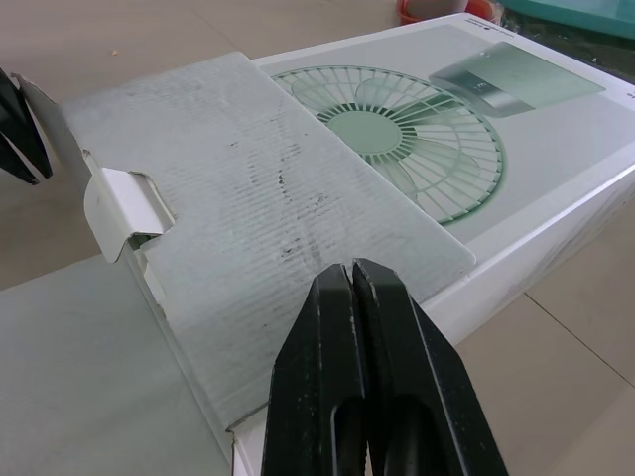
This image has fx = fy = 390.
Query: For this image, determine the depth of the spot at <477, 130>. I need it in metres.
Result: 0.162 metres
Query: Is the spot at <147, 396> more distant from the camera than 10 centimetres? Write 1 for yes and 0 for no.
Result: 1
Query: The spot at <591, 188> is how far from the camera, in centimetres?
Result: 13.9 centimetres
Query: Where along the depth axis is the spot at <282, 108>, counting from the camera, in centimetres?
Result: 15.8 centimetres
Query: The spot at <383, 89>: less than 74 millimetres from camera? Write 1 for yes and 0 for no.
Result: 0
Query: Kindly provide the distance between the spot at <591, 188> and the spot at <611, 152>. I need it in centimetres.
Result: 3.3 centimetres
